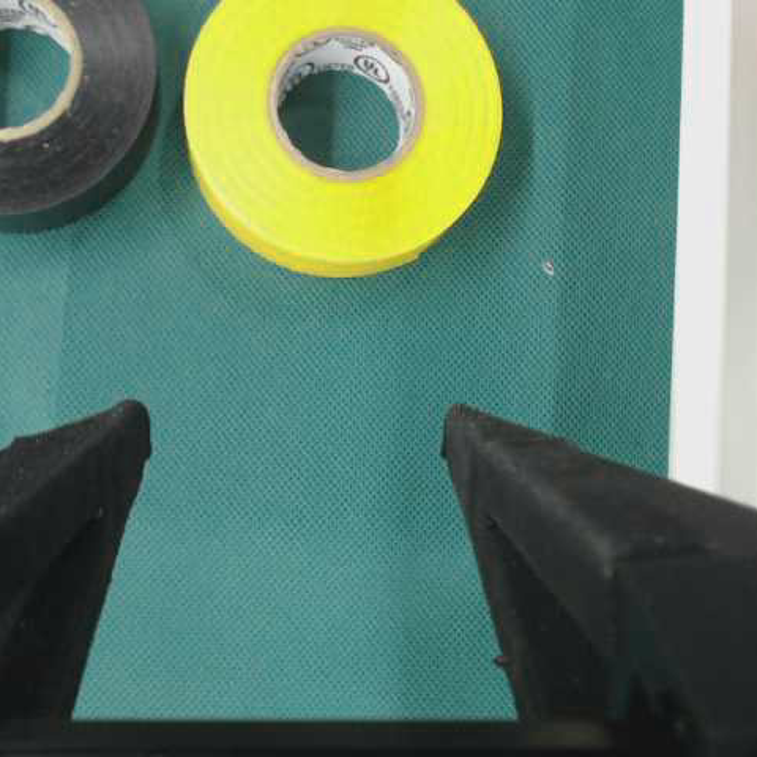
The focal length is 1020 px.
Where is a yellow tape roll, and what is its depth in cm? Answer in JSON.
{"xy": [320, 221], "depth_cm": 23.1}
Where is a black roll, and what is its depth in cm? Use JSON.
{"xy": [30, 177], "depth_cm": 22.8}
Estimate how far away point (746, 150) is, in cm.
25.9
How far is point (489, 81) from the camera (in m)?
0.24
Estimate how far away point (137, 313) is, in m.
0.24
